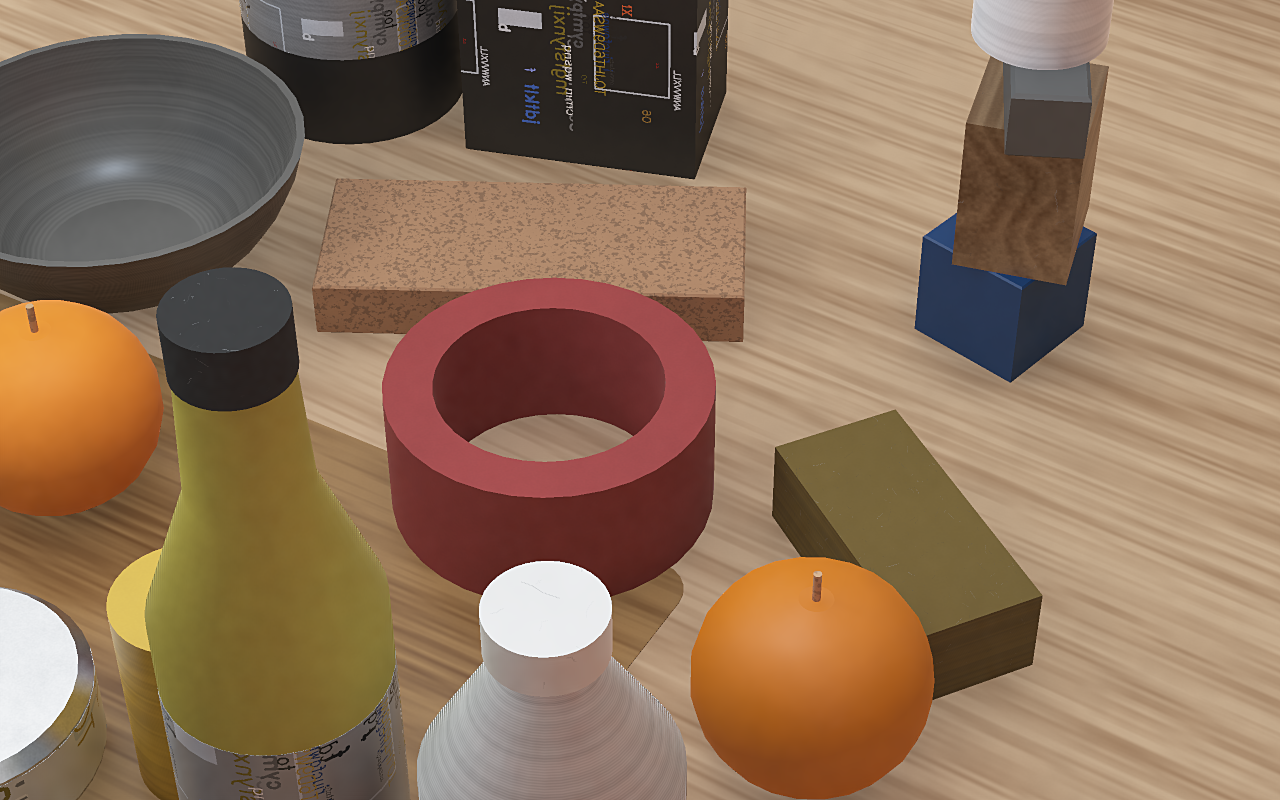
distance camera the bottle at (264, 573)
Around 58.3 cm.

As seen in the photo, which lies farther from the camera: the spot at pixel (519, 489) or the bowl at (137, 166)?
The bowl at (137, 166).

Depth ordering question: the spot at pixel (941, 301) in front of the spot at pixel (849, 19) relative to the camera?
Yep.

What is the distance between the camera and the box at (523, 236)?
Around 91.6 cm.

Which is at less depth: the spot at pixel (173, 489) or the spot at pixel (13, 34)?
The spot at pixel (173, 489).

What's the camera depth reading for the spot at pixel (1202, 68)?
Around 103.4 cm.

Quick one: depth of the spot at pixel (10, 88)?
Around 95.2 cm.

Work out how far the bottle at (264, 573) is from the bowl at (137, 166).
Around 42.2 cm.

